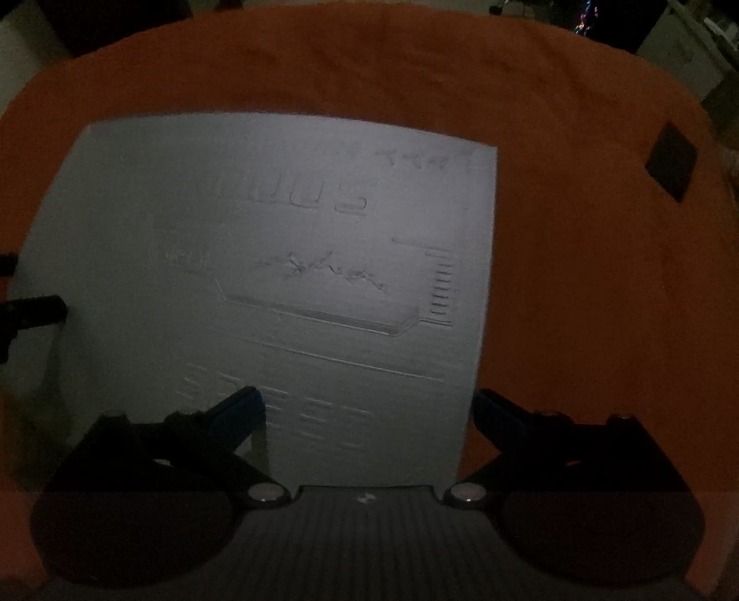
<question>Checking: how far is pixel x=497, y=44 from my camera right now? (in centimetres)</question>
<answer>37.6</answer>
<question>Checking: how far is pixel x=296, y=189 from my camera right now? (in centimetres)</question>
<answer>13.6</answer>
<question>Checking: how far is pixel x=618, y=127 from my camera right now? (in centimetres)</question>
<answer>34.1</answer>
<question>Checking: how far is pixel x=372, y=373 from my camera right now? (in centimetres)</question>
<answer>12.5</answer>
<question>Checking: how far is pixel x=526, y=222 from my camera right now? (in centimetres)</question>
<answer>30.3</answer>
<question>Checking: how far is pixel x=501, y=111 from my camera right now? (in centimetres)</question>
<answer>33.9</answer>
